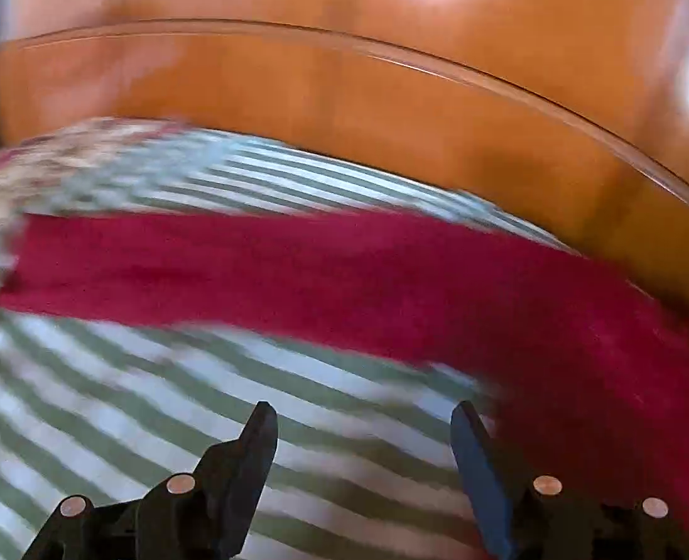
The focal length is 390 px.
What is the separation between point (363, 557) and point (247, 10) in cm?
56.7

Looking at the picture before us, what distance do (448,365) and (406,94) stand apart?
0.331m

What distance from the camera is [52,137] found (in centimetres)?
39.3

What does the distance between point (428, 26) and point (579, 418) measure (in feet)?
1.368

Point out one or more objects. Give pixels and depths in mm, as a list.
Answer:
- striped bedspread (112, 398): 183 mm

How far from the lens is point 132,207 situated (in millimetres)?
311

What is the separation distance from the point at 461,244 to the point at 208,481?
311 millimetres

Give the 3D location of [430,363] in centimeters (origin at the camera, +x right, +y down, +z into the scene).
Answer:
(5.7, 5.5, 24.7)

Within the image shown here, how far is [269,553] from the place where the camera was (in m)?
0.144

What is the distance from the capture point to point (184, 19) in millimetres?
426

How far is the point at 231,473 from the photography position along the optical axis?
7.5 centimetres

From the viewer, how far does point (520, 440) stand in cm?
21.0

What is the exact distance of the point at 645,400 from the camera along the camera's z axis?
24.5 centimetres

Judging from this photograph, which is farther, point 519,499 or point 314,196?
point 314,196

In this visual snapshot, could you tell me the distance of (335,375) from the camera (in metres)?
0.232

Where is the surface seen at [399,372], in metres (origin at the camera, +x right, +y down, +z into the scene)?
(0.035, 0.059, 0.239)

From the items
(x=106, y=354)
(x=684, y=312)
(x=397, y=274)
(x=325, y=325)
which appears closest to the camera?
(x=106, y=354)

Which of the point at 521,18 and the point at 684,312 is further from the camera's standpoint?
the point at 684,312
